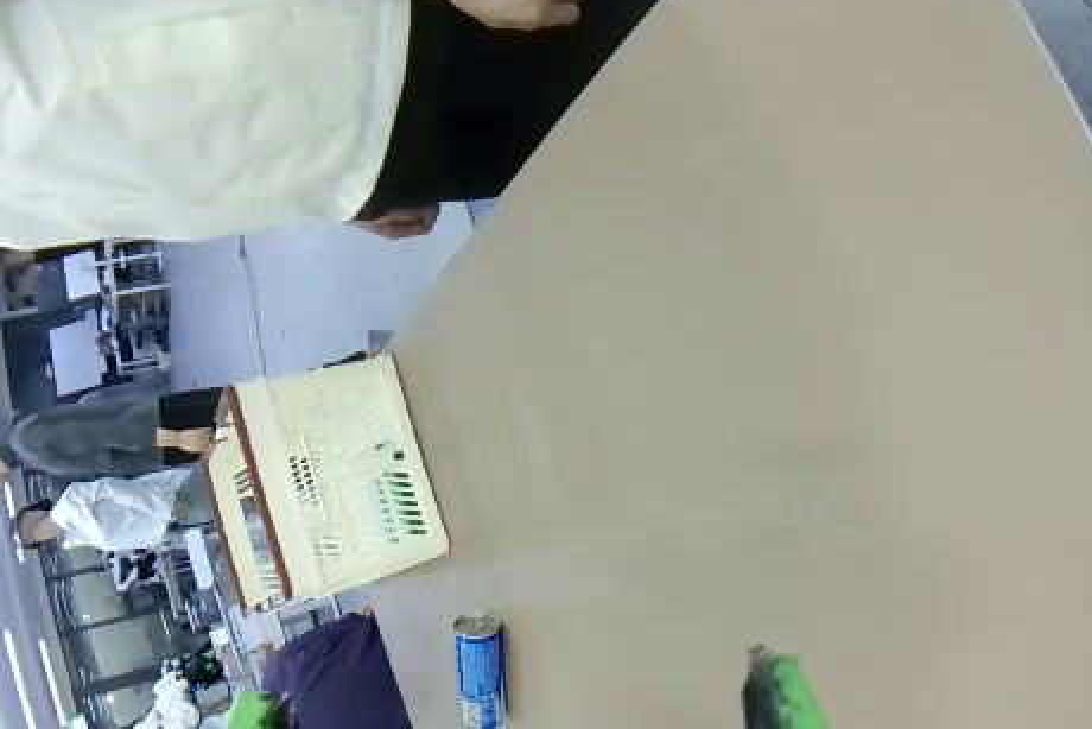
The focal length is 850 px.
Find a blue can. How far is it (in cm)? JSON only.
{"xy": [480, 635], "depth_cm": 90.6}
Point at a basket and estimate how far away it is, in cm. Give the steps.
Pixel: (324, 502)
Edges: (286, 377), (349, 587)
Size in the image = sqrt((349 - 286)^2 + (587 - 377)^2) = 219 px
True size ≈ 25.4 cm
Distance = focal length * true size / size in the image = 850 * 25.4 / 219 = 98.6 cm
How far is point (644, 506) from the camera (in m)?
0.658
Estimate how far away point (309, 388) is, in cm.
97.8
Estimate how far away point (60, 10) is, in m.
0.541
